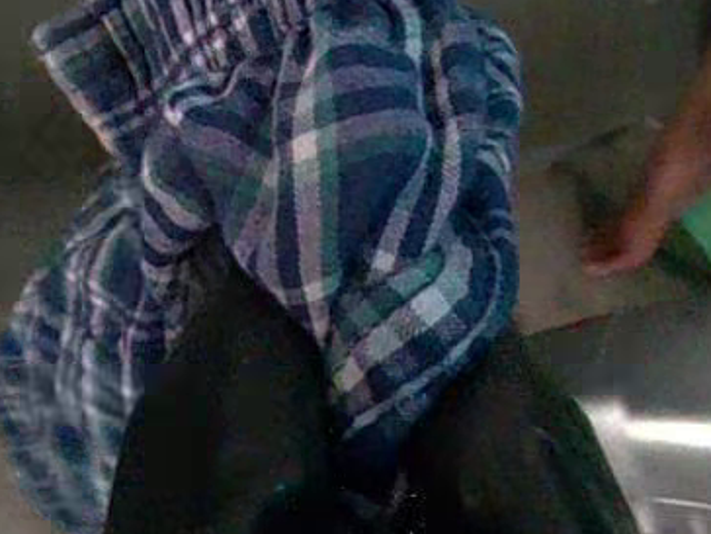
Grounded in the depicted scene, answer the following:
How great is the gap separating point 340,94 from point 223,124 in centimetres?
1.5

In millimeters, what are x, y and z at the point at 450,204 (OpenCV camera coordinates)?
(8, -6, 70)

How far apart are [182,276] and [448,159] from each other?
1.44 inches

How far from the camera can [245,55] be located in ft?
0.289

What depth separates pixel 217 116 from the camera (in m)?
0.078

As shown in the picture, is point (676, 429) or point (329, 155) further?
point (676, 429)

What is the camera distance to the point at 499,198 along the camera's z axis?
3.02 inches

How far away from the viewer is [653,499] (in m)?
0.382

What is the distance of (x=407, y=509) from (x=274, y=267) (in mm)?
23

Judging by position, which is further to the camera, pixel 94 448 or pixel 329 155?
pixel 94 448

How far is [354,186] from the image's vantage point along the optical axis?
0.219 feet

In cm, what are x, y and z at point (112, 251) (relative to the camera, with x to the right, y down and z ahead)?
(-3.3, -0.2, 10.4)

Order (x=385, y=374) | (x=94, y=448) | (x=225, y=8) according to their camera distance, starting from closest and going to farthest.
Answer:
1. (x=385, y=374)
2. (x=225, y=8)
3. (x=94, y=448)

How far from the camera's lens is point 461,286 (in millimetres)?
69

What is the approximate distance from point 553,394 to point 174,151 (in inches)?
1.78

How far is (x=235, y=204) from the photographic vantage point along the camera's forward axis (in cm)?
7.3

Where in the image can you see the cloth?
(309, 157)

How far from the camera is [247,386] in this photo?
0.207 feet
